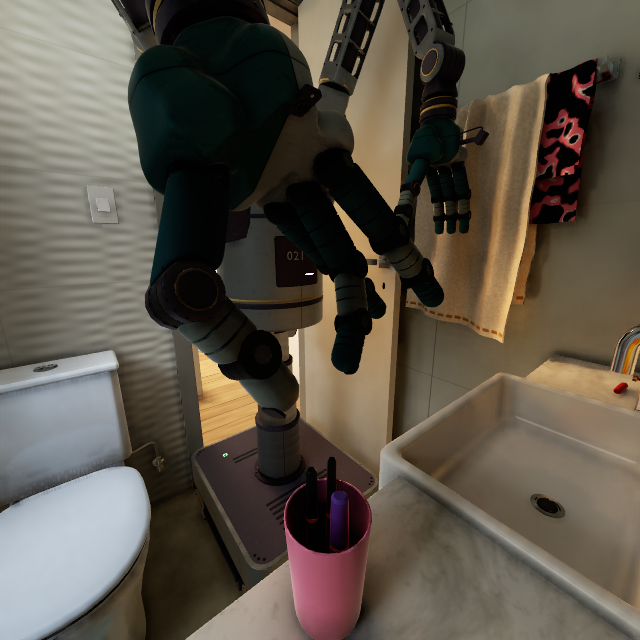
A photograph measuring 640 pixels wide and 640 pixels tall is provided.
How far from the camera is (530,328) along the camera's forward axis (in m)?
0.905

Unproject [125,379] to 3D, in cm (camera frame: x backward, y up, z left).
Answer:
(-116.3, -23.6, 77.1)

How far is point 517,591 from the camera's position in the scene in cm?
27.3

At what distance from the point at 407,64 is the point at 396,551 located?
122.8 cm

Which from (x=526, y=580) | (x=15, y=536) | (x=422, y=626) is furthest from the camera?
(x=15, y=536)

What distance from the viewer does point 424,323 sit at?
119.2 cm

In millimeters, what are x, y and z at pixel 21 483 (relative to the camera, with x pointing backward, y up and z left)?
(-891, -496, 905)

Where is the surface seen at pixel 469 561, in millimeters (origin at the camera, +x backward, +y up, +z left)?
(-299, -246, -152)

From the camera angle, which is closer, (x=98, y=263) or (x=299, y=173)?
(x=299, y=173)

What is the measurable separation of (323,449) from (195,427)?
0.606 metres

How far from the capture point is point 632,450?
0.542 m

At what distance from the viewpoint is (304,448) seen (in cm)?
128.7

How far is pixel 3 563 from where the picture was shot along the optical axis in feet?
2.196

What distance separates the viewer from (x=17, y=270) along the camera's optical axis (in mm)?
921

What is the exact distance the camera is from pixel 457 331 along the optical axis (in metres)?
1.089

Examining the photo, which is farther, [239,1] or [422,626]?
[422,626]

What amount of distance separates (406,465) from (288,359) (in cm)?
68.7

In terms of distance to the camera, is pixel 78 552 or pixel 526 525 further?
pixel 78 552

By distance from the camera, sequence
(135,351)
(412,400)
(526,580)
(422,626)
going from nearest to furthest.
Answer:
(422,626) → (526,580) → (135,351) → (412,400)

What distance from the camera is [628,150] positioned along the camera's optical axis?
2.275ft

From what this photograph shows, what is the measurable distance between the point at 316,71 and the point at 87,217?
1.101m

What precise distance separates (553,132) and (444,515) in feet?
3.020

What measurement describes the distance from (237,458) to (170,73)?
1.311 m
